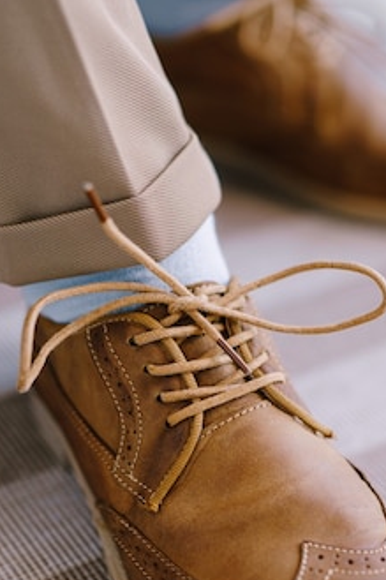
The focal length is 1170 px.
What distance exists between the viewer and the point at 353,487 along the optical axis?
625 mm

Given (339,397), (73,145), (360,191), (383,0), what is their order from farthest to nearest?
(383,0)
(360,191)
(339,397)
(73,145)

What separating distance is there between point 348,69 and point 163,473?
0.53 m

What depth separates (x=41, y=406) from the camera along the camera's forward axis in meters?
0.76

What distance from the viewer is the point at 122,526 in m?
0.65

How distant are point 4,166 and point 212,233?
143mm

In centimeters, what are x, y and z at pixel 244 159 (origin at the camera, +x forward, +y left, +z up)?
(109, -5, 12)

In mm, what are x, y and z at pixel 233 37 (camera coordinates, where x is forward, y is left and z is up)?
(1032, -36, 220)

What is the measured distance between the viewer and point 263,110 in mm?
1053

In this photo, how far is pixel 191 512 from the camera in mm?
621

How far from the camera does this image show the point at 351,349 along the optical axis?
2.92 ft

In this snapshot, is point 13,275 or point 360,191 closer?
point 13,275

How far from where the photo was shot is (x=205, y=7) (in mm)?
1059

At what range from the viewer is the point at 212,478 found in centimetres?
62

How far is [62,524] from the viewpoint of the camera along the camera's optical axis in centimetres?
72

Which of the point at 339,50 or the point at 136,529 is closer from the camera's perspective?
the point at 136,529

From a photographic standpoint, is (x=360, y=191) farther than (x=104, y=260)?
Yes

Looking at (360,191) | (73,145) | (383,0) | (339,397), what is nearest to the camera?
(73,145)

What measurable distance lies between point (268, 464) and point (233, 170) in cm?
55

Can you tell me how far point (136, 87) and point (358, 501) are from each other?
25 centimetres

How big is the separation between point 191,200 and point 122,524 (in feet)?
0.62

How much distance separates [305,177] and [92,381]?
0.45 metres

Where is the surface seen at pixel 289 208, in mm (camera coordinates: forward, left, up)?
(1075, -89, 74)
